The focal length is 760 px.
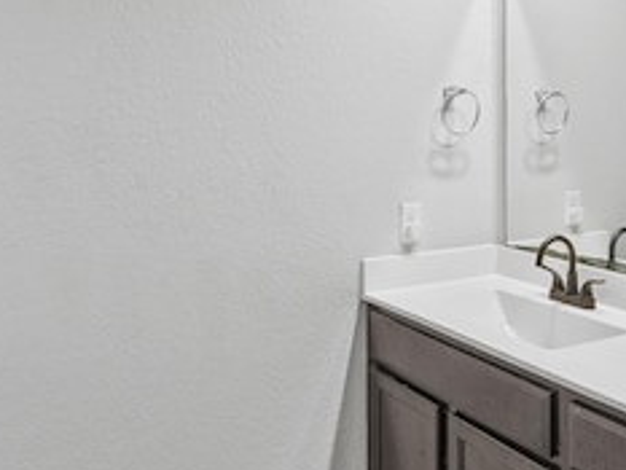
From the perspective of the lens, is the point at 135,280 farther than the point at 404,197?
No

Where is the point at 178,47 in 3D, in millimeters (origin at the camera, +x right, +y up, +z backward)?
(-370, 528, -2056)

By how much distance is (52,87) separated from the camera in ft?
6.30

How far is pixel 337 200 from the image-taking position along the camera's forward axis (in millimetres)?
2359

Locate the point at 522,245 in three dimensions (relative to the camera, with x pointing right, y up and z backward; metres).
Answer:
(0.72, -0.02, -2.60)

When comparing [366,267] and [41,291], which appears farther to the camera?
[366,267]

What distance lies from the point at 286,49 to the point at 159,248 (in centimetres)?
68

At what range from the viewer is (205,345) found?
2.22 meters

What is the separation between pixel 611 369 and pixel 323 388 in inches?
37.1

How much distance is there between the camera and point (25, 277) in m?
1.96

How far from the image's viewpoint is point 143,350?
2.14m

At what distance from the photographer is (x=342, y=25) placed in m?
2.28

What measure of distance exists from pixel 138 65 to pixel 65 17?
0.22m

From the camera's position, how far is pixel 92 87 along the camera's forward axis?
1968mm

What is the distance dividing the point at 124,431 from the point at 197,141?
792mm

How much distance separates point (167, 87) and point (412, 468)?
1.29 m

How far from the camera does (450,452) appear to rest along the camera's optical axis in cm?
212

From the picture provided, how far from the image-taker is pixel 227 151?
217 cm

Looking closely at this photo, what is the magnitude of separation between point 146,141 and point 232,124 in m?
0.25

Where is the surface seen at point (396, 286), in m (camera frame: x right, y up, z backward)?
(0.27, -0.15, -2.49)

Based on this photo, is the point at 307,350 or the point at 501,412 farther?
the point at 307,350
